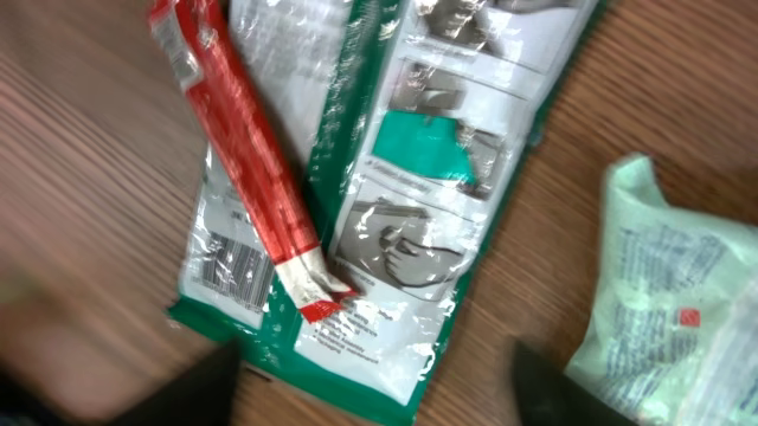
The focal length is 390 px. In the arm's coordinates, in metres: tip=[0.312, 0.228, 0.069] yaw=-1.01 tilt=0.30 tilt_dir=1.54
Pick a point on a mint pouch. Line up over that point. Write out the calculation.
Mint pouch: pixel (438, 82)
Spot straight below the gripper: (419, 248)
Offset right in the image ≈ 0.005 m
Offset up in the image ≈ 0.068 m
Image right, in the arm's axes = (cos(yaw), sin(yaw)) = (cos(-1.01), sin(-1.01)) = (0.532, -0.847)
Image up, in the arm's axes = (-sin(yaw), cos(yaw)) = (0.847, 0.532)
Move = offset right · image right + offset up · image up = 0.005 · (0.532, -0.847) + 0.068 · (0.847, 0.532) = (0.060, 0.032) m
Goal = tip + move = (0.312, 0.228) + (0.060, 0.032) = (0.372, 0.260) m
Length of the move = √(0.060² + 0.032²) = 0.068 m
Lined up before the move (within 0.02 m)? 0.068 ≥ 0.02, so no
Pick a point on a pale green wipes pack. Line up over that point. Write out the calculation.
Pale green wipes pack: pixel (665, 361)
Spot straight below the gripper: (419, 248)
Offset right in the image ≈ 0.085 m
Offset up in the image ≈ -0.022 m
Image right, in the arm's axes = (cos(yaw), sin(yaw)) = (cos(-1.01), sin(-1.01)) = (0.532, -0.847)
Image up, in the arm's axes = (-sin(yaw), cos(yaw)) = (0.847, 0.532)
Move = offset right · image right + offset up · image up = 0.085 · (0.532, -0.847) + (-0.022) · (0.847, 0.532) = (0.027, -0.084) m
Goal = tip + move = (0.312, 0.228) + (0.027, -0.084) = (0.339, 0.144) m
Length of the move = √(0.027² + (-0.084)²) = 0.088 m
Lined up before the move (within 0.02 m)? 0.088 ≥ 0.02, so no
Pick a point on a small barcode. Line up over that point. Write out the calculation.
Small barcode: pixel (238, 268)
Spot straight below the gripper: (419, 248)
Offset right in the image ≈ -0.092 m
Offset up in the image ≈ -0.021 m
Image right, in the arm's axes = (cos(yaw), sin(yaw)) = (cos(-1.01), sin(-1.01)) = (0.532, -0.847)
Image up, in the arm's axes = (-sin(yaw), cos(yaw)) = (0.847, 0.532)
Move = offset right · image right + offset up · image up = -0.092 · (0.532, -0.847) + (-0.021) · (0.847, 0.532) = (-0.067, 0.067) m
Goal = tip + move = (0.312, 0.228) + (-0.067, 0.067) = (0.245, 0.295) m
Length of the move = √((-0.067)² + 0.067²) = 0.095 m
Lined up before the move (within 0.02 m)? 0.095 ≥ 0.02, so no
